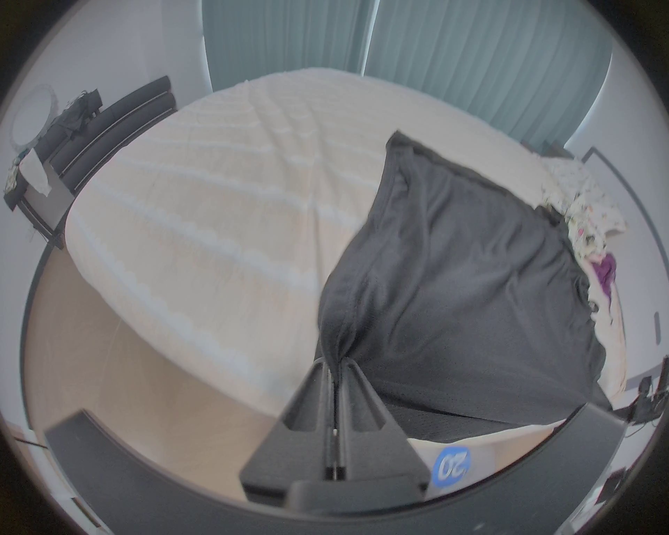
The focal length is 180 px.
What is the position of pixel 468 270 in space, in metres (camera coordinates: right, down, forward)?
(0.130, 0.003, 0.149)

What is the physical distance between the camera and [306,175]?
0.198 meters

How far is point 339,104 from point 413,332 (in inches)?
20.08

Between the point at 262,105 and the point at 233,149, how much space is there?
0.720 ft

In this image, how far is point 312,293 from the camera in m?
0.136

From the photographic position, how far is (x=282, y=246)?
15.2 cm

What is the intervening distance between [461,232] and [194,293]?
265 millimetres

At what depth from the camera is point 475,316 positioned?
5.32 inches

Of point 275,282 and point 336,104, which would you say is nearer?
point 275,282

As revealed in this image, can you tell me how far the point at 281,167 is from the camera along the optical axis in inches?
7.93

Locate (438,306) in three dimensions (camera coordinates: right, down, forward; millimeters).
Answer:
(84, 31, 130)

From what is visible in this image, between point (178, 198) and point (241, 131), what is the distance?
0.576 feet

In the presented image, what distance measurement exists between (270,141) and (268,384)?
0.298 metres

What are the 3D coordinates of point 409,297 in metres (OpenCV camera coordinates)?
(0.057, 0.023, 0.129)

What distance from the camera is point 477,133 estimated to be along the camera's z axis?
479 mm

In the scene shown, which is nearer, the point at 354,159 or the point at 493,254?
the point at 493,254

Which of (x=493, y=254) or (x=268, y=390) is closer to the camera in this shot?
(x=268, y=390)

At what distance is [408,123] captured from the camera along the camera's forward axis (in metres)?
0.349

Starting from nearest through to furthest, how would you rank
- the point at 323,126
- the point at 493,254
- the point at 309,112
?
the point at 493,254 → the point at 323,126 → the point at 309,112

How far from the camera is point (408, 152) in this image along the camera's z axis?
0.232 meters

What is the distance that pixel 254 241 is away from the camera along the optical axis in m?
0.151

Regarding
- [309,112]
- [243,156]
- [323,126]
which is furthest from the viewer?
[309,112]

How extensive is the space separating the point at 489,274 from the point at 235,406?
0.816 ft
